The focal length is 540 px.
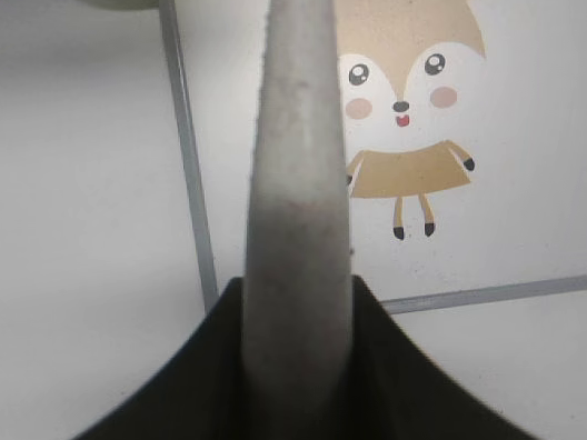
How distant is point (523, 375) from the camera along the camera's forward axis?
0.974ft

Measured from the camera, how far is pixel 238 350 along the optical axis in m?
0.090

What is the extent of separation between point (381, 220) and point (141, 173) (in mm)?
129

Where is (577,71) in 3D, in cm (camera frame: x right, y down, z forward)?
(14.4, -7.6, 27.5)

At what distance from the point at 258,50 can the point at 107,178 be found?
4.10 inches

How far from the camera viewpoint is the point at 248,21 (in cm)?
27.7

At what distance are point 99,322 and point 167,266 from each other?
4.8 centimetres

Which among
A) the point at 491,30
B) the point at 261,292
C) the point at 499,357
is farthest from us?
the point at 499,357

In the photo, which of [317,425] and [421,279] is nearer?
[317,425]

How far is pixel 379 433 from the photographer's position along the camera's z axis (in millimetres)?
68

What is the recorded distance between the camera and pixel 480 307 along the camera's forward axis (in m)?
0.295

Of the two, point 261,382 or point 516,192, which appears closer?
point 261,382

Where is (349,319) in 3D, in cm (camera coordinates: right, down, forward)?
(1.0, 1.7, 9.4)

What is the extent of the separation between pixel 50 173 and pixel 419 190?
194 millimetres

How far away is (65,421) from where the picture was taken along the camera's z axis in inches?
11.97

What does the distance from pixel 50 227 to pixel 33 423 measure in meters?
0.108

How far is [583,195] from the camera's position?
281 mm

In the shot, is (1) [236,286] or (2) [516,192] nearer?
(1) [236,286]

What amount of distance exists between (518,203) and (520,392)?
4.06 inches

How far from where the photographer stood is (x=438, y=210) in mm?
284

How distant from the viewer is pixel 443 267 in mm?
287

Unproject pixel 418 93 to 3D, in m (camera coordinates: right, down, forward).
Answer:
(0.064, -0.065, 0.278)

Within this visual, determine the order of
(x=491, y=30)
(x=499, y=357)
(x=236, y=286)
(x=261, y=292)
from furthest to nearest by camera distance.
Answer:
(x=499, y=357) → (x=491, y=30) → (x=236, y=286) → (x=261, y=292)
